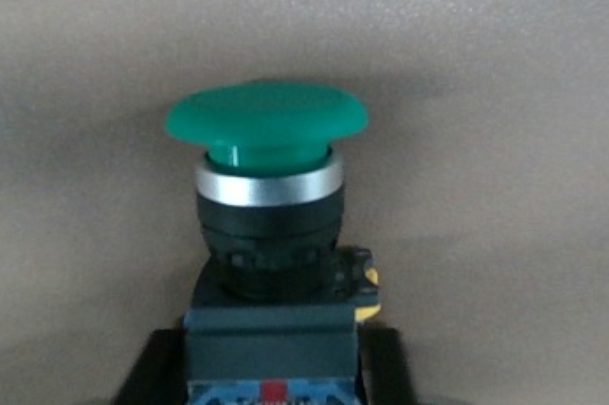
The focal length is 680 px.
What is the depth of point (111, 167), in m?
0.15
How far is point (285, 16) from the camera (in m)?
0.15
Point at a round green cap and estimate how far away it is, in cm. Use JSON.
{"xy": [264, 130], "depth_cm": 13.0}
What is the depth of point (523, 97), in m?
0.15
